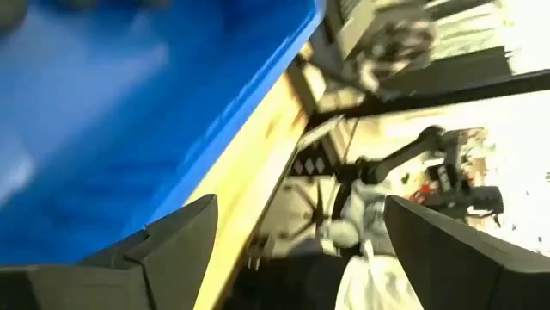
Estimate the distance from the camera to pixel (88,111).
A: 32.8cm
B: 47.4cm
C: 68.5cm
A
By what amount is pixel (299,157) deeper than pixel (408,241)?
A: 58.9cm
B: 86.9cm
B
Taking depth into account, what's the distance between pixel (299,157) and pixel (99,86)?
A: 41.3cm
B: 69.1cm
C: 115.7cm
D: 193.5cm
B
Is pixel (190,212) or pixel (99,86) the nearer one?
A: pixel (99,86)
B: pixel (190,212)
B
